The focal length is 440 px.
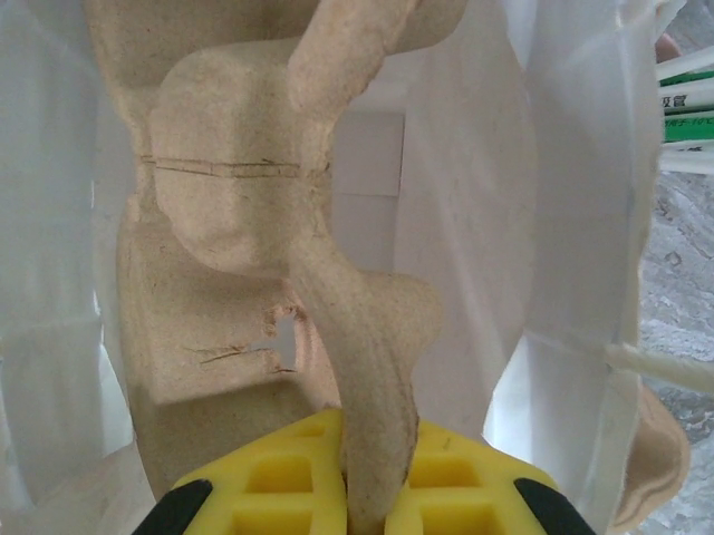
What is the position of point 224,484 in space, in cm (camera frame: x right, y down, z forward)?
(-2.0, 3.2, 6.3)

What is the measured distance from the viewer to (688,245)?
0.368 metres

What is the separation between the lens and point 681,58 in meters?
0.236

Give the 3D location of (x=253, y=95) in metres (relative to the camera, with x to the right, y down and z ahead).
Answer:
(-0.024, -0.039, 0.098)

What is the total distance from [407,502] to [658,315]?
398 mm

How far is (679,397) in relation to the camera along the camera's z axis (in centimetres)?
37.1

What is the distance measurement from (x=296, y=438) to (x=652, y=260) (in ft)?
1.282

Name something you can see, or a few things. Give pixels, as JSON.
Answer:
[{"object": "brown cardboard carrier", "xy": [224, 190]}]

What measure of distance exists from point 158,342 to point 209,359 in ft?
0.049

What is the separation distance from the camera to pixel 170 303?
0.395ft

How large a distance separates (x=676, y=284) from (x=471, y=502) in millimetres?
402

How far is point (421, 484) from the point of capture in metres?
0.070

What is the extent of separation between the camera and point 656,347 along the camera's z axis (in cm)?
36.9

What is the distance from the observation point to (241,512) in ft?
0.192

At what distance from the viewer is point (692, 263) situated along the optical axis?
0.369 metres
